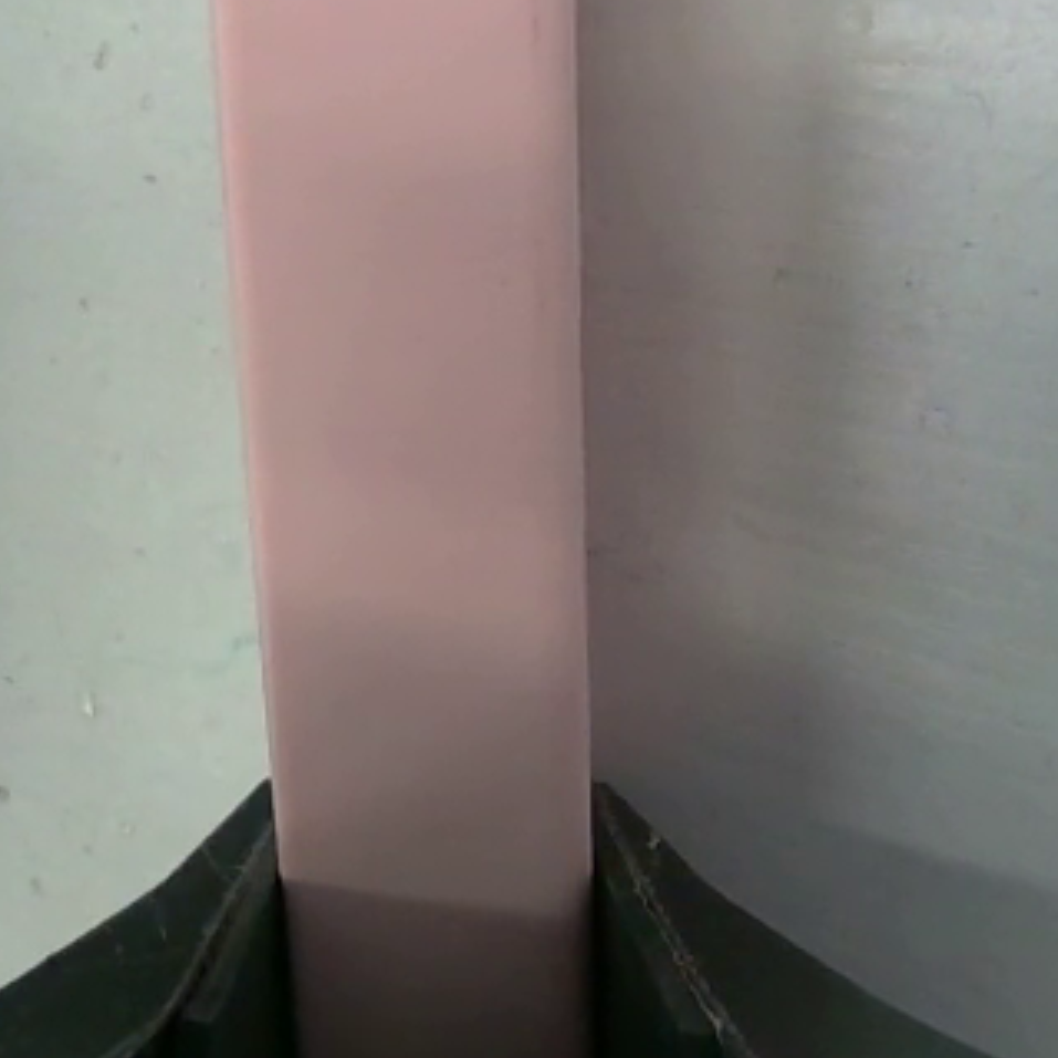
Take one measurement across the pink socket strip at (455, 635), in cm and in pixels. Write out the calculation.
True span: about 2.6 cm
Edges: (262, 640), (584, 632)
Apparent span = sqrt((584 - 262)^2 + (640 - 632)^2) = 322 px
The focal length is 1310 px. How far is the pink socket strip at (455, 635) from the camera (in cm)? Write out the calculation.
Distance from the camera = focal length * true span / apparent span = 1310 * 2.6 / 322 = 10.6 cm
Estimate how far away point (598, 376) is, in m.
0.14
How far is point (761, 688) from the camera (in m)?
0.14
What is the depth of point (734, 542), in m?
0.13
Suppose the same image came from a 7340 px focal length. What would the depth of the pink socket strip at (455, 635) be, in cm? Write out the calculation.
Distance from the camera = focal length * true span / apparent span = 7340 * 2.6 / 322 = 59.3 cm
